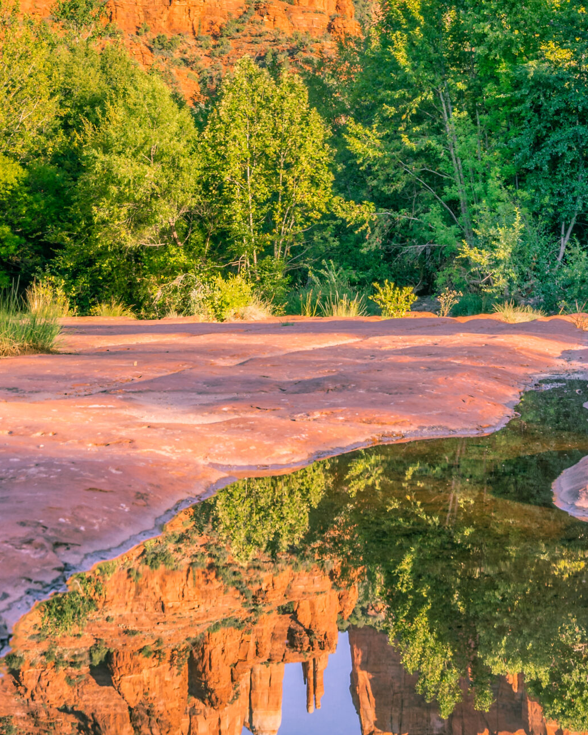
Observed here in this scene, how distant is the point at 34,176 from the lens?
80.3 feet

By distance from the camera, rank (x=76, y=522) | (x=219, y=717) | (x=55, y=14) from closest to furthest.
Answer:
(x=219, y=717) < (x=76, y=522) < (x=55, y=14)

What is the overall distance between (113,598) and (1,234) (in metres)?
22.1

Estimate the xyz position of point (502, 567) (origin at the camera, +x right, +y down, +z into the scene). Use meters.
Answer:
(0.77, 0.73, 3.40)

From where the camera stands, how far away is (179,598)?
311 centimetres

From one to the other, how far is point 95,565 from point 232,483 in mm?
1222

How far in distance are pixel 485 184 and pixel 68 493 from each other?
62.0ft

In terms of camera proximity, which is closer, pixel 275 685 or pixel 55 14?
pixel 275 685

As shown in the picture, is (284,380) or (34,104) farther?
(34,104)

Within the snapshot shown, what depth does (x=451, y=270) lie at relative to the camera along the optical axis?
22.1 metres

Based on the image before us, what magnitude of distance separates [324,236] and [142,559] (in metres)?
22.1

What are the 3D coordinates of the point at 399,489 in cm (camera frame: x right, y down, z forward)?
(52, 59, 450)

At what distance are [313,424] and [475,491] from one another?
1387 mm

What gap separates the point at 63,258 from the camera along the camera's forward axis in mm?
23142

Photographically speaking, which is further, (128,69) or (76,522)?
(128,69)

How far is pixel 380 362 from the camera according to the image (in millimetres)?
7900

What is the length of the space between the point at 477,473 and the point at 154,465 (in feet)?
5.58

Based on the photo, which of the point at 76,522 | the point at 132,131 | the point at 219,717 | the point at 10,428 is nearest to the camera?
the point at 219,717

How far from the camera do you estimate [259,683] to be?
2572 mm

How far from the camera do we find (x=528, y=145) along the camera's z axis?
20935mm

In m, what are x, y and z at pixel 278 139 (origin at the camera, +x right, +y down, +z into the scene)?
(-0.41, -5.81, 22.00)

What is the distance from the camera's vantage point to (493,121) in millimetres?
22201

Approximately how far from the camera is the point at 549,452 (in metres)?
5.32
